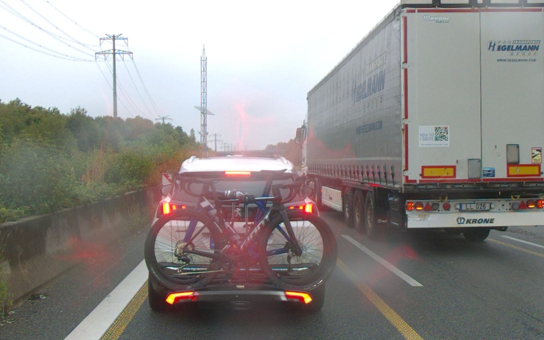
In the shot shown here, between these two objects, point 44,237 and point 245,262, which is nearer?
point 245,262

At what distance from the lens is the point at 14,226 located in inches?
286

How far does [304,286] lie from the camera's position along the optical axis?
226 inches

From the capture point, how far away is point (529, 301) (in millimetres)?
7421

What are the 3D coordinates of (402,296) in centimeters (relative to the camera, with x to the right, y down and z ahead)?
(153, 141, 770)

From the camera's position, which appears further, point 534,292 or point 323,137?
point 323,137

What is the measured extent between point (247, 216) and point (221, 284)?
791 millimetres

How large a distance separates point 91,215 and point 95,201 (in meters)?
0.68

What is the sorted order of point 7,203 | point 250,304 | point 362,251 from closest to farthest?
point 250,304
point 7,203
point 362,251

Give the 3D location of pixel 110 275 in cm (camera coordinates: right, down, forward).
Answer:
(-220, 137, 884)

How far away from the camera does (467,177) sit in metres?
10.3

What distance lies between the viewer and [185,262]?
19.8ft

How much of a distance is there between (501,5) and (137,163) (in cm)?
1075

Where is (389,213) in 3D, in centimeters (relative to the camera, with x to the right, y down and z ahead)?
(228, 80, 1270)

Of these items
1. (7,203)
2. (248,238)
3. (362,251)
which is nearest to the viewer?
(248,238)

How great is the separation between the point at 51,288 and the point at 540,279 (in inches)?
249

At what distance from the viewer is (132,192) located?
1522cm

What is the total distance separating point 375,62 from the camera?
12679 mm

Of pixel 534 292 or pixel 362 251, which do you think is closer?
pixel 534 292

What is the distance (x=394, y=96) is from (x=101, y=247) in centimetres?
548

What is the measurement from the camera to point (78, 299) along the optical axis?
288 inches

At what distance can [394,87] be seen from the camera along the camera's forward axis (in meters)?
11.1

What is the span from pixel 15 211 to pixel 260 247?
4082mm
